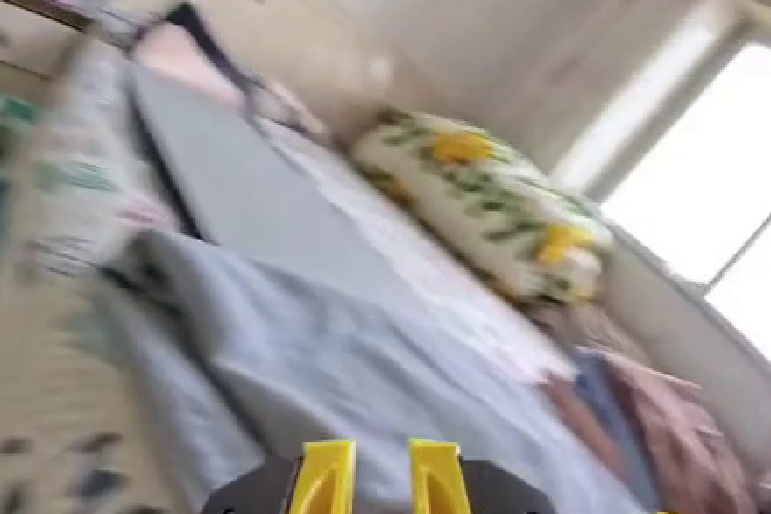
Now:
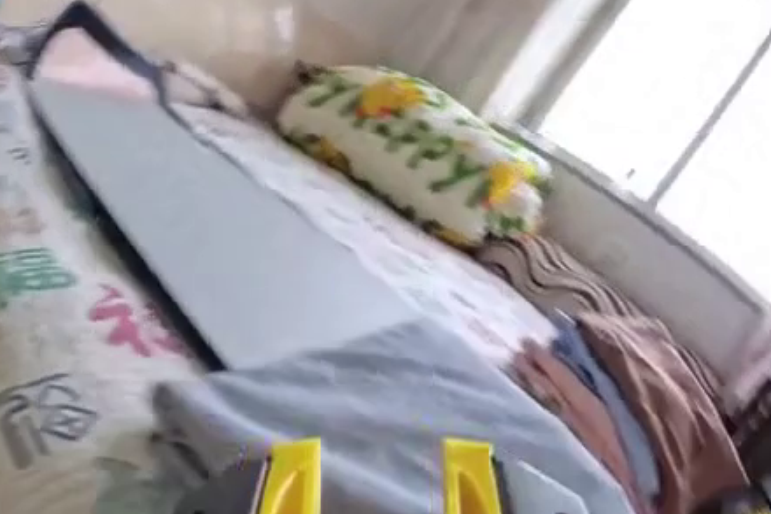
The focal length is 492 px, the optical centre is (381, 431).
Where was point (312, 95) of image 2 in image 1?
[389, 134]
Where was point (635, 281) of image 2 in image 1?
[679, 363]
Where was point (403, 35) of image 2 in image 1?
[486, 96]
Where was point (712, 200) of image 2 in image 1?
[763, 294]
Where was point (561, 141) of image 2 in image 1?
[623, 221]
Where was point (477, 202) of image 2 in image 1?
[530, 257]
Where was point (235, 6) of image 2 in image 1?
[333, 43]
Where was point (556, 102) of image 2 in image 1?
[623, 181]
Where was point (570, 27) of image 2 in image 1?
[646, 109]
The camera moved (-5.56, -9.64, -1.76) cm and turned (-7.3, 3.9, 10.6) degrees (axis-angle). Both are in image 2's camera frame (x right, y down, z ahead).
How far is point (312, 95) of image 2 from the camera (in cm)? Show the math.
In image 1: (389, 134)
Lens distortion: too large to triangulate
Depth by eye ~ 162.8 cm
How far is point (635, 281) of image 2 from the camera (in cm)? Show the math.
In image 1: (679, 363)
Lens distortion: too large to triangulate
Depth by eye ~ 174.7 cm
